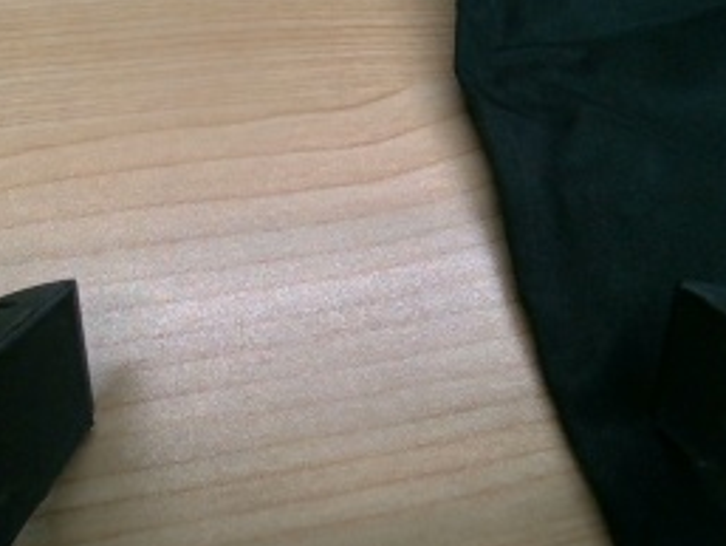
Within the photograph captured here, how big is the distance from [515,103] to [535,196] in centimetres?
2.1

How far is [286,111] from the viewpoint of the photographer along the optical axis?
124mm

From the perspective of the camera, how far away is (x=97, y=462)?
0.091m

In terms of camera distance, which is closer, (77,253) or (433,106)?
(77,253)

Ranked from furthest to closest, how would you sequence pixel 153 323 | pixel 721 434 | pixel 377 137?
pixel 377 137 > pixel 153 323 > pixel 721 434

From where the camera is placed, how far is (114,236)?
0.355 feet

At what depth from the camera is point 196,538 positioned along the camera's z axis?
88 millimetres

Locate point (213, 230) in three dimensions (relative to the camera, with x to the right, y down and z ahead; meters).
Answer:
(-0.028, -0.008, 0.111)

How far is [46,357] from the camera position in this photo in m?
0.071

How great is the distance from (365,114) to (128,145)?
48 millimetres

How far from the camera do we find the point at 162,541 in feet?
0.286

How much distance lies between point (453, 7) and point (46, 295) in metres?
0.111

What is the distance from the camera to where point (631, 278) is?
0.102m

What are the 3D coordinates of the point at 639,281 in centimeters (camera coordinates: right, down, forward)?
(4.4, 0.1, 10.2)

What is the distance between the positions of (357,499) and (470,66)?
9.1 cm

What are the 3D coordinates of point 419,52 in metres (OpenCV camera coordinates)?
(0.012, -0.048, 0.135)

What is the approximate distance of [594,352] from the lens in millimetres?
96

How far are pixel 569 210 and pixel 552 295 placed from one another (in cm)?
1.5

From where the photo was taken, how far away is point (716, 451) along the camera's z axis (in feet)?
0.270

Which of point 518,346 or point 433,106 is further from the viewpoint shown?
point 433,106

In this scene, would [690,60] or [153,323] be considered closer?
[153,323]

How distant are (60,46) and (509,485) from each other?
12.4cm

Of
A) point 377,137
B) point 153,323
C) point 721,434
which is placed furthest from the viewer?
point 377,137
